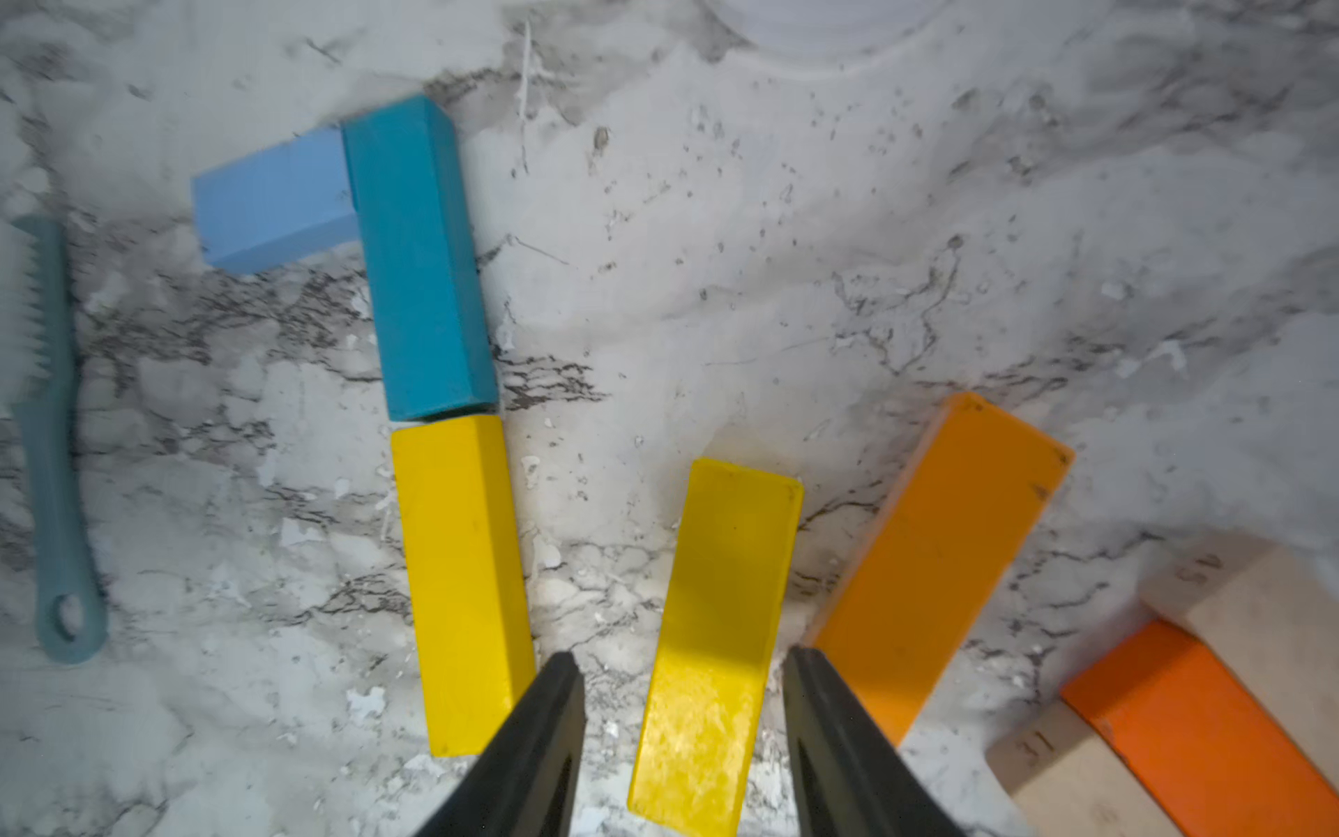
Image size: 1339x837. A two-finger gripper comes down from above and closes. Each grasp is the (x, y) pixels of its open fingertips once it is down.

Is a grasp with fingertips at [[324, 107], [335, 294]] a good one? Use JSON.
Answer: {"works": true}

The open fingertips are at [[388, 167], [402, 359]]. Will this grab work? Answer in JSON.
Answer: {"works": false, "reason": "too_narrow"}

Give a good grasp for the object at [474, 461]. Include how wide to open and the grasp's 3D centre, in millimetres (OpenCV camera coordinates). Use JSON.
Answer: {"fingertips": [[384, 434], [530, 400]], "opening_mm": 53, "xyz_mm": [-70, 1, 151]}

